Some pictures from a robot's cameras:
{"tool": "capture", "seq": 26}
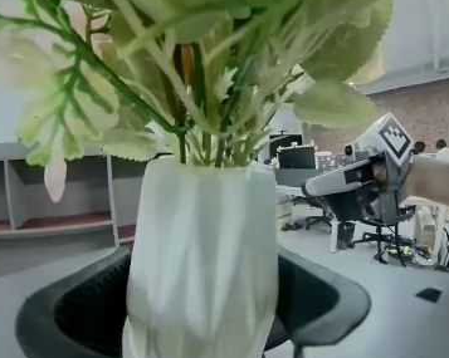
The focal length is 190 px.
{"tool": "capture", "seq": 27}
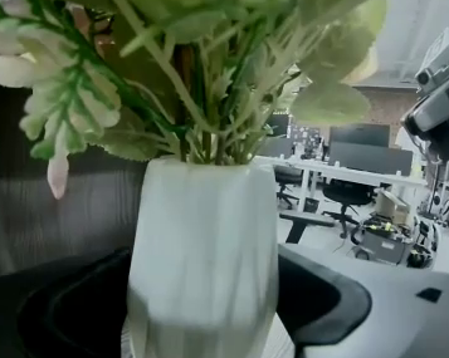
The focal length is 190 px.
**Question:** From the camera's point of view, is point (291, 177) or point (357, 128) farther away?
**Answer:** point (291, 177)

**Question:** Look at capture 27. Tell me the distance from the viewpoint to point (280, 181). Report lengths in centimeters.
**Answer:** 243cm

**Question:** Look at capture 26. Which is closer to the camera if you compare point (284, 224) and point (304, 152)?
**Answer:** point (304, 152)

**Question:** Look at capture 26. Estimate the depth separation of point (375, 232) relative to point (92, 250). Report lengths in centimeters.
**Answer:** 145cm

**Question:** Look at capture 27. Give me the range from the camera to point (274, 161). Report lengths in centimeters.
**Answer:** 199cm

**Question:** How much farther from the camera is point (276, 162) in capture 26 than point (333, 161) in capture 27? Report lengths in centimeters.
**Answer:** 91cm

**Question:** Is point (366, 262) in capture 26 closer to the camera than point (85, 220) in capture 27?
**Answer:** no

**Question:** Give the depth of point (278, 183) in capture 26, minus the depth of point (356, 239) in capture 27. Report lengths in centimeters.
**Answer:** 103cm

